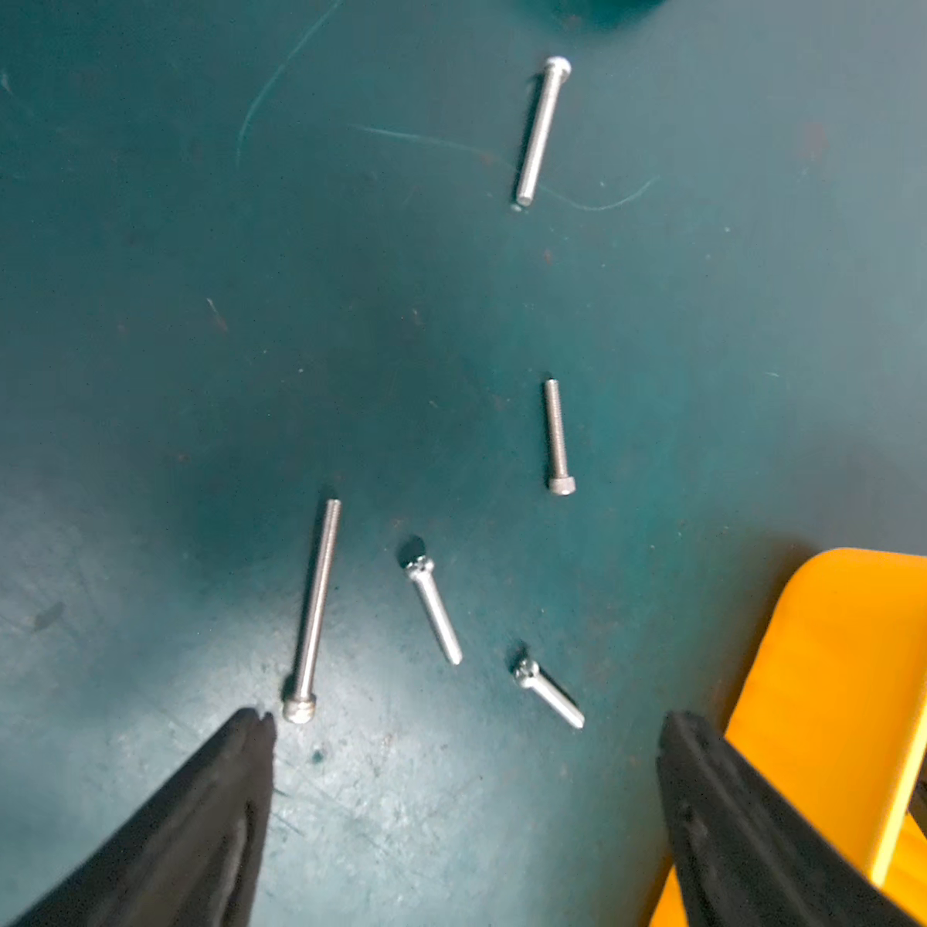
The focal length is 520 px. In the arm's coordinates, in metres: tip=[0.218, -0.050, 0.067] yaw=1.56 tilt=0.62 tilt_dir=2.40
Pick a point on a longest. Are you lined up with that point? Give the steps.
Longest: pixel (312, 610)
Where the gripper would land if lowered straight down: (383, 635)
Offset right in the picture ≈ -0.019 m
Offset up in the picture ≈ 0.010 m
Picture right, in the arm's axes = (cos(yaw), sin(yaw)) = (cos(1.56), sin(1.56)) = (0.011, 1.000)
Picture up, in the arm's axes = (-sin(yaw), cos(yaw)) = (-1.000, 0.011)
Move = offset right × picture right + offset up × picture up = -0.019 × (0.011, 1.000) + 0.010 × (-1.000, 0.011) = (-0.010, -0.019) m
Goal = tip + move = (0.218, -0.050) + (-0.010, -0.019) = (0.208, -0.069) m
Distance to move = √((-0.010)² + (-0.019)²) = 0.021 m
Lined up (within 0.02 m)? 0.021 ≥ 0.02, so no
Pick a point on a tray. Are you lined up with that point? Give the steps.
Tray: pixel (859, 643)
Where the gripper would land if lowered straight down: (383, 635)
Offset right in the picture ≈ 0.159 m
Offset up in the picture ≈ -0.015 m
Picture right, in the arm's axes = (cos(yaw), sin(yaw)) = (cos(1.56), sin(1.56)) = (0.011, 1.000)
Picture up, in the arm's axes = (-sin(yaw), cos(yaw)) = (-1.000, 0.011)
Move = offset right × picture right + offset up × picture up = 0.159 × (0.011, 1.000) + (-0.015) × (-1.000, 0.011) = (0.017, 0.159) m
Goal = tip + move = (0.218, -0.050) + (0.017, 0.159) = (0.235, 0.109) m
Distance to move = √(0.017² + 0.159²) = 0.160 m
Lined up (within 0.02 m)? 0.160 ≥ 0.02, so no
